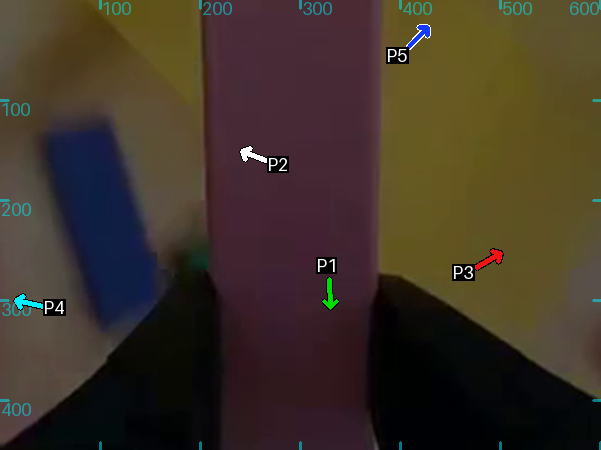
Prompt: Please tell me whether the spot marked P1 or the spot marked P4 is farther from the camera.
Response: The spot marked P4

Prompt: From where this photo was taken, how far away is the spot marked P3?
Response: Roughly 376 mm

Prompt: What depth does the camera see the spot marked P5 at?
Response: Roughly 360 mm

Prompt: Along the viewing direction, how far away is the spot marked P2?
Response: Roughly 93 mm

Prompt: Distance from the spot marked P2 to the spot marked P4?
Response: Roughly 179 mm

